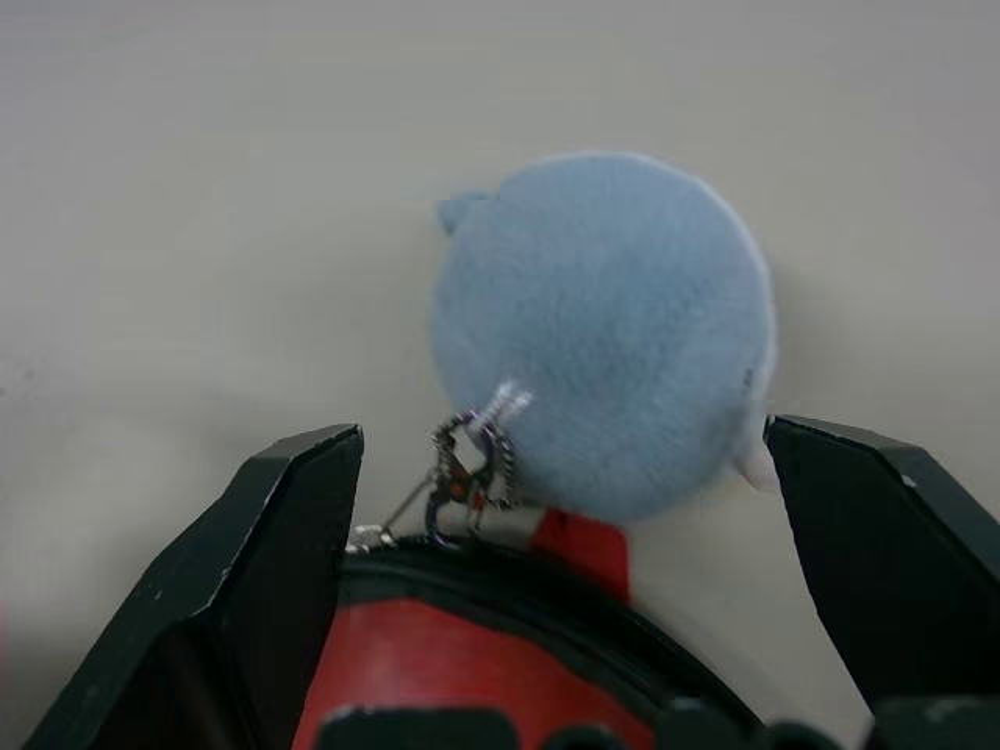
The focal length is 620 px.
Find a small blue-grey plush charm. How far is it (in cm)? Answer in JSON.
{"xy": [602, 288], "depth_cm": 11.8}
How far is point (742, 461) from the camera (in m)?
0.136
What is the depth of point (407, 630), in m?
0.151
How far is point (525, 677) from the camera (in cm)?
14.1
